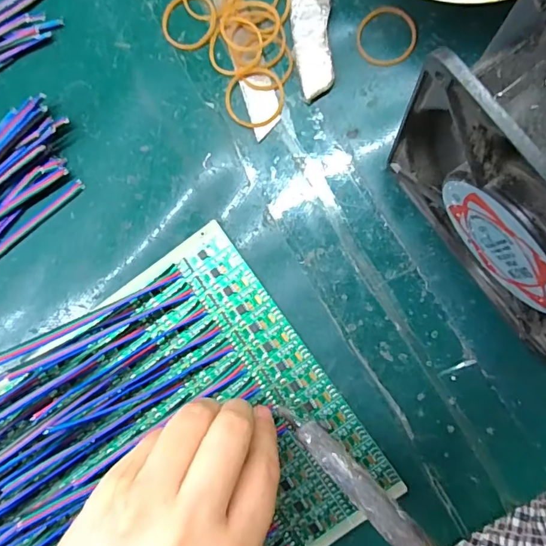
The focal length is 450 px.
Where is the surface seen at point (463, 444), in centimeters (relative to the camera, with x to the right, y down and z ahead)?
(9.3, 8.2, 22.5)

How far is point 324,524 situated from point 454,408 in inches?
3.39

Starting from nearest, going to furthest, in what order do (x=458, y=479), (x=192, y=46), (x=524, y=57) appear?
(x=524, y=57) → (x=458, y=479) → (x=192, y=46)

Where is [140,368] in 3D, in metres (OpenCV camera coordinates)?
(-0.071, 0.050, 0.248)

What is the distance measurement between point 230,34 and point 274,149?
0.233 feet

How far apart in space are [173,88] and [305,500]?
0.760 feet

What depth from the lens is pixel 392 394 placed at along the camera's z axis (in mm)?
231

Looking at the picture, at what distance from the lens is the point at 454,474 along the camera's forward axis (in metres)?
0.226

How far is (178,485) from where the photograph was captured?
17.3cm

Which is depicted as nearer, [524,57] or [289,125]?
[524,57]

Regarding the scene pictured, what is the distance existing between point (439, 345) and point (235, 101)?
0.557 feet

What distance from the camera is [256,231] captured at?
0.243m

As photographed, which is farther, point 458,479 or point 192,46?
point 192,46

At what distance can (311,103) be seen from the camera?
241mm

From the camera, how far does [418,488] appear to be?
227 millimetres

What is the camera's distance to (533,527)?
32.4cm

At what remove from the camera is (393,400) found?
230 mm

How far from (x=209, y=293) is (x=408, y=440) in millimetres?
124

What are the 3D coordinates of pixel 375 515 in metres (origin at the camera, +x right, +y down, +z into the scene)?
(0.040, 0.094, 0.184)

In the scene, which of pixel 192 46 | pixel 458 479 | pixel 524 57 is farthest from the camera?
pixel 192 46

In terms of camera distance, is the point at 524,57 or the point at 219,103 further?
the point at 219,103

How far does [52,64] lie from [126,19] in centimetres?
5.3

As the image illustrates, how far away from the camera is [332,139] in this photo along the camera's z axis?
0.788ft
